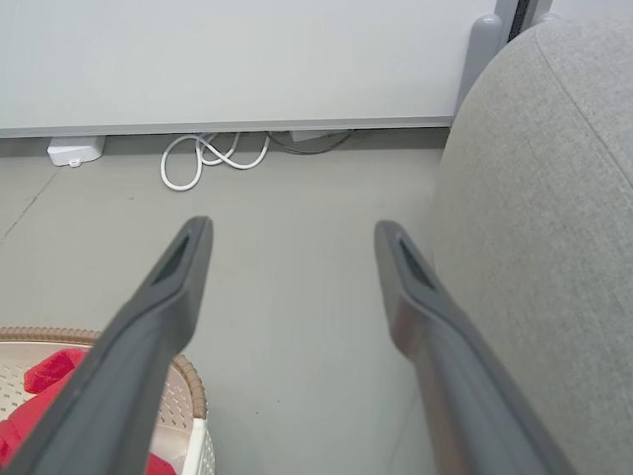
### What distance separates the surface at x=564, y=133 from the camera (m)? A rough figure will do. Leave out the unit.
0.23

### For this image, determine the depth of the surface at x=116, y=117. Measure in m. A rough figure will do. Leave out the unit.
0.68

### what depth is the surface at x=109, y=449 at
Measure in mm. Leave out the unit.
57

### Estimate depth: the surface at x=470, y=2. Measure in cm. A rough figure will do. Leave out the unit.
54

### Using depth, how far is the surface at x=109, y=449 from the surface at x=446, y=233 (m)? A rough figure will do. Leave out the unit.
0.35

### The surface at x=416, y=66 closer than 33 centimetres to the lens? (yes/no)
no

